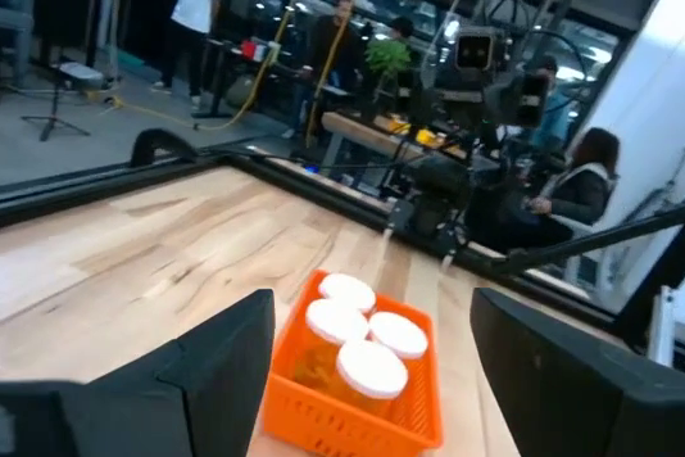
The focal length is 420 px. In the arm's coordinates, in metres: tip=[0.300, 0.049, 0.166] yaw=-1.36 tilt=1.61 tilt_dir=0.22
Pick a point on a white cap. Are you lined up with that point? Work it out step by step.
White cap: at (371, 367)
Going straight down, the gripper lands: below the picture
Error right in the picture ~ 0.045 m
Error up in the picture ~ 0.120 m
Picture right, in the arm's axes = (cos(yaw), sin(yaw)) = (cos(-1.36), sin(-1.36)) = (0.209, -0.978)
Picture up, in the arm's axes = (-sin(yaw), cos(yaw)) = (0.978, 0.209)
Move = error right * picture right + error up * picture up = 0.045 * (0.209, -0.978) + 0.120 * (0.978, 0.209) = (0.127, -0.019) m
New position = tip + move = (0.300, 0.049) + (0.127, -0.019) = (0.427, 0.030) m
Distance to move = sqrt(0.127**2 + (-0.019)**2) = 0.128 m
Lined up (within 0.02 m)? 0.128 >= 0.02, so no
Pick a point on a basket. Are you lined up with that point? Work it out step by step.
Basket: at (312, 421)
Going straight down, the gripper lands: below the picture
Error right in the picture ~ 0.021 m
Error up in the picture ~ 0.102 m
Picture right, in the arm's axes = (cos(yaw), sin(yaw)) = (cos(-1.36), sin(-1.36)) = (0.209, -0.978)
Picture up, in the arm's axes = (-sin(yaw), cos(yaw)) = (0.978, 0.209)
Move = error right * picture right + error up * picture up = 0.021 * (0.209, -0.978) + 0.102 * (0.978, 0.209) = (0.104, 0.001) m
New position = tip + move = (0.300, 0.049) + (0.104, 0.001) = (0.404, 0.050) m
Distance to move = sqrt(0.104**2 + 0.001**2) = 0.104 m
Lined up (within 0.02 m)? 0.104 >= 0.02, so no
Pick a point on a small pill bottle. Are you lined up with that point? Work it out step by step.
Small pill bottle: at (343, 288)
Going straight down, the gripper lands: below the picture
Error right in the picture ~ 0.025 m
Error up in the picture ~ 0.205 m
Picture right, in the arm's axes = (cos(yaw), sin(yaw)) = (cos(-1.36), sin(-1.36)) = (0.209, -0.978)
Picture up, in the arm's axes = (-sin(yaw), cos(yaw)) = (0.978, 0.209)
Move = error right * picture right + error up * picture up = 0.025 * (0.209, -0.978) + 0.205 * (0.978, 0.209) = (0.206, 0.018) m
New position = tip + move = (0.300, 0.049) + (0.206, 0.018) = (0.506, 0.067) m
Distance to move = sqrt(0.206**2 + 0.018**2) = 0.207 m
Lined up (within 0.02 m)? 0.207 >= 0.02, so no
